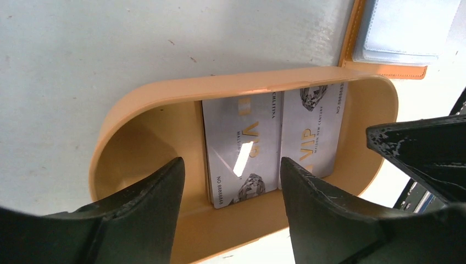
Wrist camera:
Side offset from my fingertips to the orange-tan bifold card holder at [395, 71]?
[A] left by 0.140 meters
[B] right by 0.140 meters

B

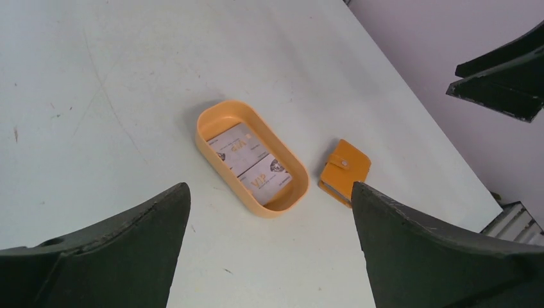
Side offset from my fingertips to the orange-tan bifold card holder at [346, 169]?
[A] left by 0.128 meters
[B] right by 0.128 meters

B

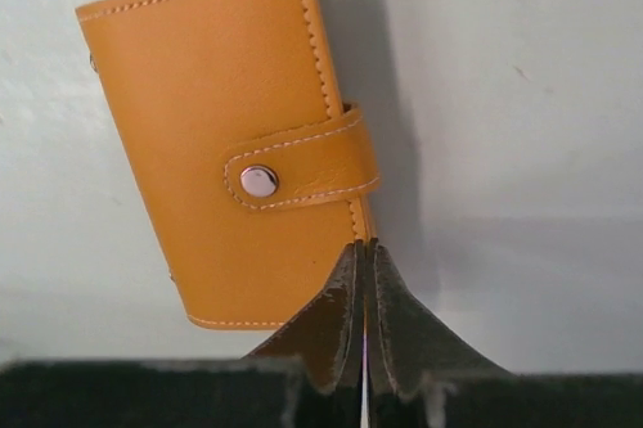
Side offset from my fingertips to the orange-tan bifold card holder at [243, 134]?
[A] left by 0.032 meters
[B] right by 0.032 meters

A

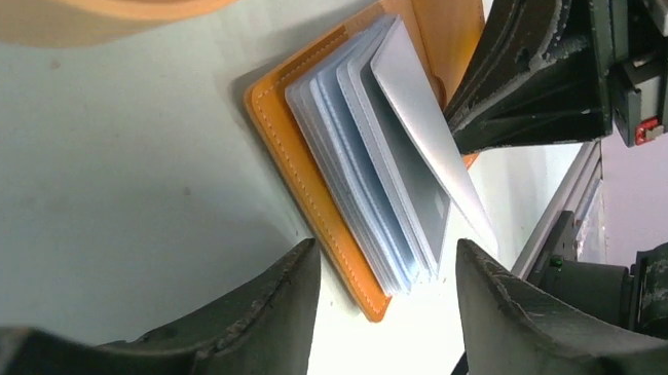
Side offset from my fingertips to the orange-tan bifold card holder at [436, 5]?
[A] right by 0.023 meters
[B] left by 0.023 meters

A

